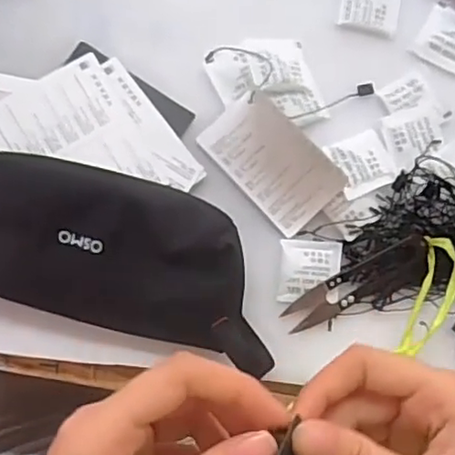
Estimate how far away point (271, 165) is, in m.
0.400
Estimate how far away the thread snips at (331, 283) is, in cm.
39.5
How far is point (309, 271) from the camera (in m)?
0.396
